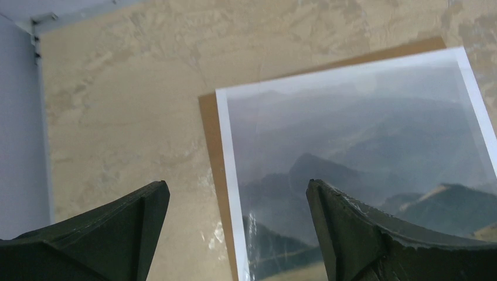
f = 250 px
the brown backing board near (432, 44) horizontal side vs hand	Right
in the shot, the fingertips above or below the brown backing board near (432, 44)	Below
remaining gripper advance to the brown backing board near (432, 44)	20.8 cm
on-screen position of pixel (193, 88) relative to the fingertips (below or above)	Above
